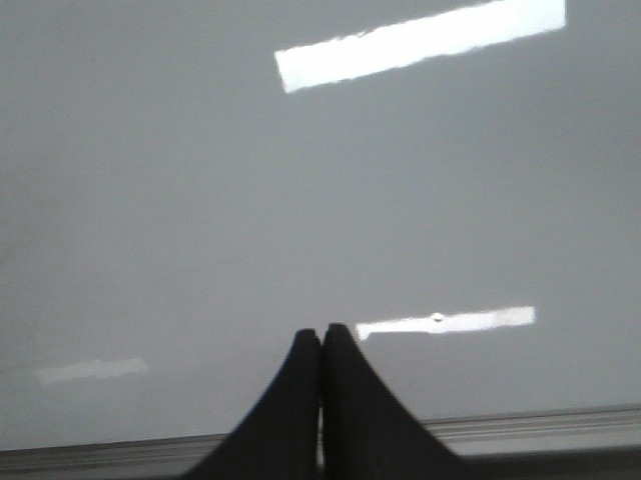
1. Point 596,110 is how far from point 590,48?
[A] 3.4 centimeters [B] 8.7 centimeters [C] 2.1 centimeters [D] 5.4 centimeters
A
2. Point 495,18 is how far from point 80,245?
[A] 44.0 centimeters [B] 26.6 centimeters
B
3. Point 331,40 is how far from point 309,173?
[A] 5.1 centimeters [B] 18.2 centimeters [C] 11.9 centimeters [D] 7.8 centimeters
D
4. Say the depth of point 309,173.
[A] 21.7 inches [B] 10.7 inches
B
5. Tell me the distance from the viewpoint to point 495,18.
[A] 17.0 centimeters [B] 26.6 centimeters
B
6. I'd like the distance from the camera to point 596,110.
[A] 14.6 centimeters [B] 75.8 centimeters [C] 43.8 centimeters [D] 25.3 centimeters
D
